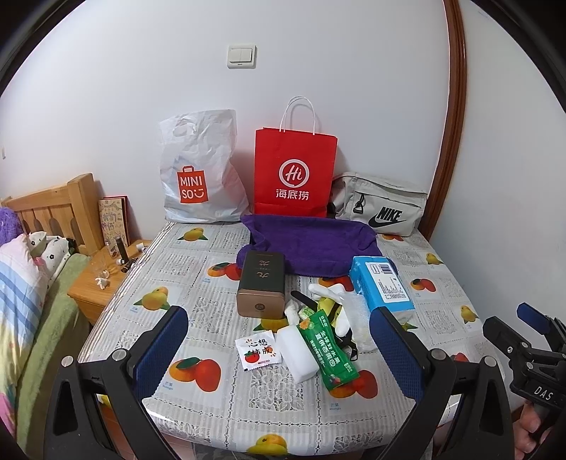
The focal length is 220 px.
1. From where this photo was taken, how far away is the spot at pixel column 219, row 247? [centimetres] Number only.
54.2
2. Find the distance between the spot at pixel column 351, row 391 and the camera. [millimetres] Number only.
267
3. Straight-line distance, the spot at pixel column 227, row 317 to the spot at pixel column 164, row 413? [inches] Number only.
8.3
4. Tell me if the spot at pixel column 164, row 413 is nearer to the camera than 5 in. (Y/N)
N.
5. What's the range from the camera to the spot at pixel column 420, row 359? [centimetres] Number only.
6.2
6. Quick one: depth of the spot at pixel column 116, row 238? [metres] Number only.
0.638
